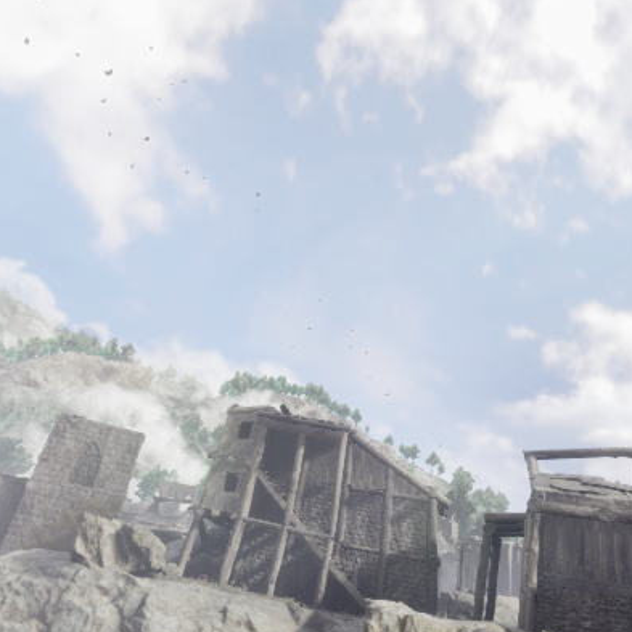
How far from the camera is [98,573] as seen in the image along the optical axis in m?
21.9

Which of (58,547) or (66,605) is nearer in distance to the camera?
(66,605)

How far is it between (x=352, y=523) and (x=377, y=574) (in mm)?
2702

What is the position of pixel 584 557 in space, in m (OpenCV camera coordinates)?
(9.83, 8.79, 18.93)

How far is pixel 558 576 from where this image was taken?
1889cm

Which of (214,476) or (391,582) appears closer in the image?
(391,582)

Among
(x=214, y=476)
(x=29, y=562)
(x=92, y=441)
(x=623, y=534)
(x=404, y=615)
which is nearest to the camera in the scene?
(x=404, y=615)

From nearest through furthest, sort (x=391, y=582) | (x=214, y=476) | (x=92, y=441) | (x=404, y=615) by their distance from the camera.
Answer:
(x=404, y=615), (x=391, y=582), (x=214, y=476), (x=92, y=441)

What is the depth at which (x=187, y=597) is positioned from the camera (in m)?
21.6

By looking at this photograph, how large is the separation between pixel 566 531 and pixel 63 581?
65.9 feet

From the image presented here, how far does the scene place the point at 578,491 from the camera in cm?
2044

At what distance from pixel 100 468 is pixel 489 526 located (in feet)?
85.2

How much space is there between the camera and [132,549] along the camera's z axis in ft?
75.6

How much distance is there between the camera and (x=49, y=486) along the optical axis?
116 ft

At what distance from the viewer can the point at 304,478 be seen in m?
29.5

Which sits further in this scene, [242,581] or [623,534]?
[242,581]

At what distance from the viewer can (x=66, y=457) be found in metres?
36.3

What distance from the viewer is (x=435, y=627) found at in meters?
9.65

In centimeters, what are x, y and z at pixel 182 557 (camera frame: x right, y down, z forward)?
(-655, 1190, 2628)

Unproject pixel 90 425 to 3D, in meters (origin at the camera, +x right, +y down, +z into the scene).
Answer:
(-15.93, 7.74, 37.50)

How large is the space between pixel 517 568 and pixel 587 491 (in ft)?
173

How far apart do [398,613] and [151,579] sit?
1575 cm

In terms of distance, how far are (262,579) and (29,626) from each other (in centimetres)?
1076
